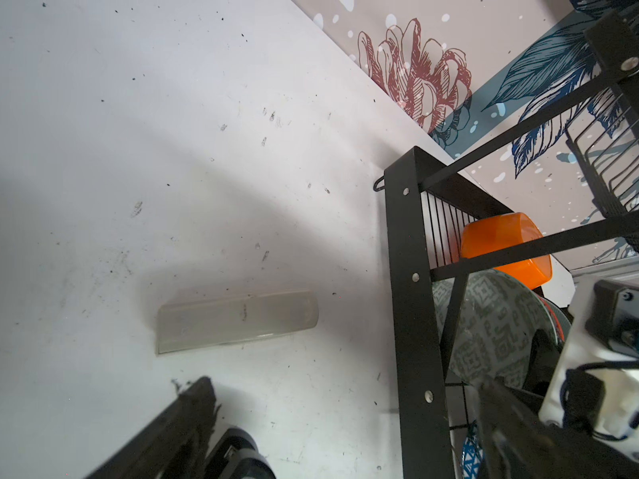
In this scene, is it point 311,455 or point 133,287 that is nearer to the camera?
point 133,287

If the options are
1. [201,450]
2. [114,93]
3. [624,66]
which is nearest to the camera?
[201,450]

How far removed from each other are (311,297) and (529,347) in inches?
8.01

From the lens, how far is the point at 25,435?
151 mm

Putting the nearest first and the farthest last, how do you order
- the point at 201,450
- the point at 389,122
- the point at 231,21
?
1. the point at 201,450
2. the point at 231,21
3. the point at 389,122

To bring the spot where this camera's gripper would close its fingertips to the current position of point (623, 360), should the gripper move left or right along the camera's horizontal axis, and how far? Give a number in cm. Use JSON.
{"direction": "right", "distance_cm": 14.9}

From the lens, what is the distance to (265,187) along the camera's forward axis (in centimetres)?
27.0

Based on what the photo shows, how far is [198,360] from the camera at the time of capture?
197 millimetres

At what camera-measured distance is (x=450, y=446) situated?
191mm

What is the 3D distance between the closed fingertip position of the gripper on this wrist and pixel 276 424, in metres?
0.145

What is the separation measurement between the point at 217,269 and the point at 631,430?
269mm

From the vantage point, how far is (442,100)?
0.488m

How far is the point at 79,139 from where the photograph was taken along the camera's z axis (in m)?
0.203

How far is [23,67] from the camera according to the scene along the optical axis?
20.0 centimetres

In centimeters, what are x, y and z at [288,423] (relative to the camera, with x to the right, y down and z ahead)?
(-2.3, 13.2, 21.3)

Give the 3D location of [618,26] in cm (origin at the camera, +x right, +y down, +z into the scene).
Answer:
(21.2, -14.1, 16.8)

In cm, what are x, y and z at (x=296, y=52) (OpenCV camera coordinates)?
(-3.0, -23.7, 36.4)

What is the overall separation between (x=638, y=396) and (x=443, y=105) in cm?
49.5

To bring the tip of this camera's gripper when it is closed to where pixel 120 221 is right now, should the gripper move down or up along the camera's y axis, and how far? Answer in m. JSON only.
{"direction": "up", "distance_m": 0.061}

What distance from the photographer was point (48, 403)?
0.517ft

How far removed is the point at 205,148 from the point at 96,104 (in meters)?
0.076

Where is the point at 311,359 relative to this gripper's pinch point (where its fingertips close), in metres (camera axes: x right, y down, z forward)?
(-0.014, 0.049, 0.143)

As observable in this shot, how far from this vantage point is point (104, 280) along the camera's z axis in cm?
18.5

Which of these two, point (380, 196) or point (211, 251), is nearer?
point (211, 251)

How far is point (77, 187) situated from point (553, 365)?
0.347 m

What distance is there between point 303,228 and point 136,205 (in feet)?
0.449

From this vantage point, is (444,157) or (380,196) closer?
(380,196)
